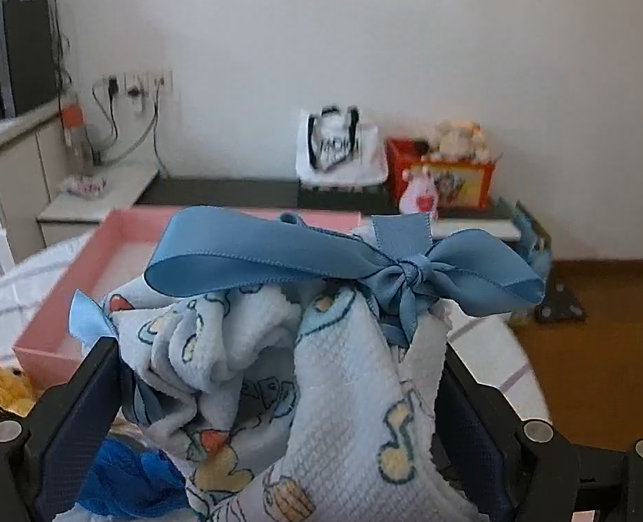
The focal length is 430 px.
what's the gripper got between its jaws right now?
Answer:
a patterned white cloth bundle
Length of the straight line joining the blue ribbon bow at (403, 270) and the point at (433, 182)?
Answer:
136.2 cm
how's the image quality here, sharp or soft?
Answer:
It's a bit soft and grainy, but the main objects are still clear.
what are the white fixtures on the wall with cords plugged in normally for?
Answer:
supplying electrical power
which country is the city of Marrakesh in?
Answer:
Morocco
